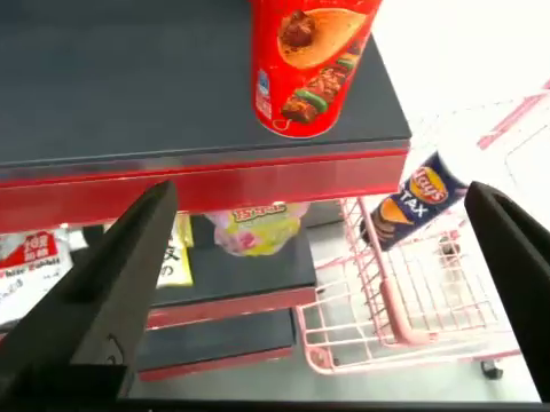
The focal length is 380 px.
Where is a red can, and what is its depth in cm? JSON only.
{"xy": [311, 32], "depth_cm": 17.3}
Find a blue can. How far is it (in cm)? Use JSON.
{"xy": [433, 189], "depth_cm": 43.2}
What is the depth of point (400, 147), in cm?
25.7
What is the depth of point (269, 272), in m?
0.64
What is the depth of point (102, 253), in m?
0.08
